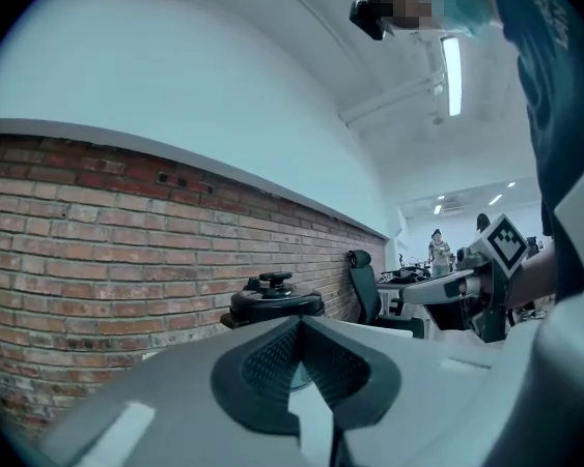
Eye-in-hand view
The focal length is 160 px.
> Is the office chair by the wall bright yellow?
No, it's dark.
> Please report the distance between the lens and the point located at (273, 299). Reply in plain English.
Roughly 0.332 meters.
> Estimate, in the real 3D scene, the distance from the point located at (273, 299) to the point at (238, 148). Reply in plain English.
Close to 0.587 meters.
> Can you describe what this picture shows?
A gripper's dark jaws reach over a pale surface toward a round black object, with a brick wall alongside and an office chair and people further back in a bright room.
